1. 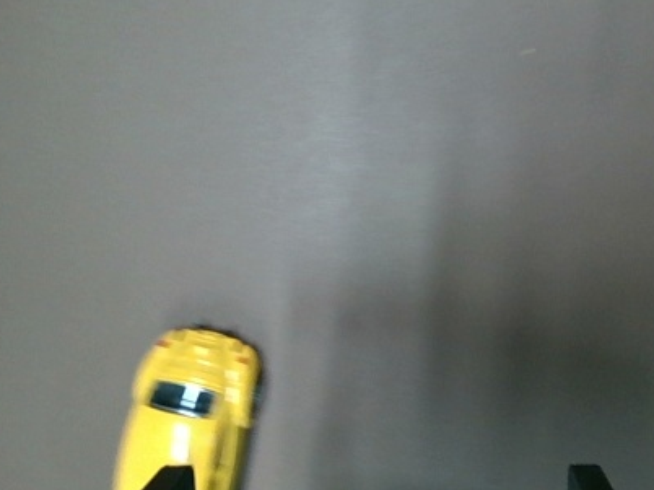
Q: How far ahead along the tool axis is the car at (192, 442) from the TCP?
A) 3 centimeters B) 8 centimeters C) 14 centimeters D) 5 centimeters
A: B) 8 centimeters
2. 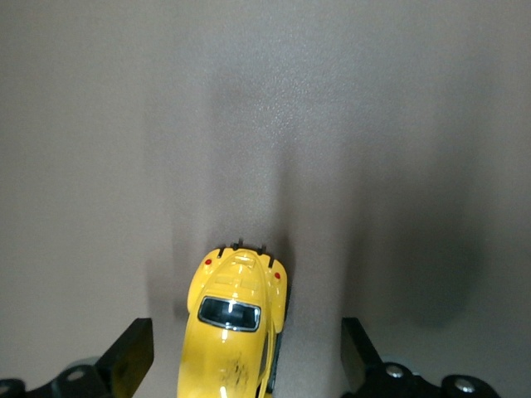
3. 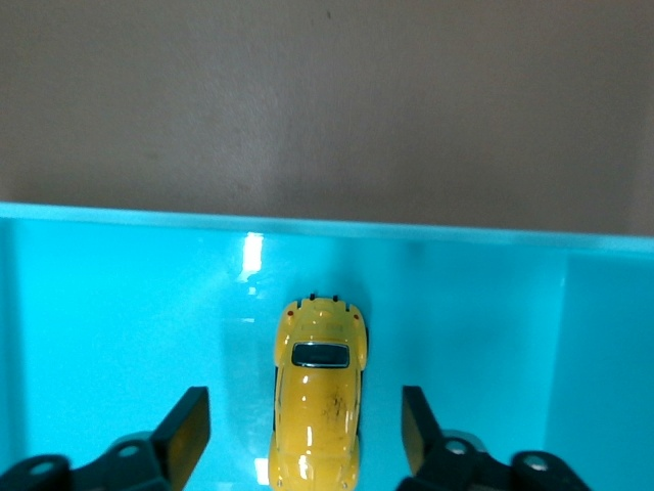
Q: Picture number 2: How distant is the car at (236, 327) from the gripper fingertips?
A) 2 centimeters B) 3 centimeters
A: B) 3 centimeters
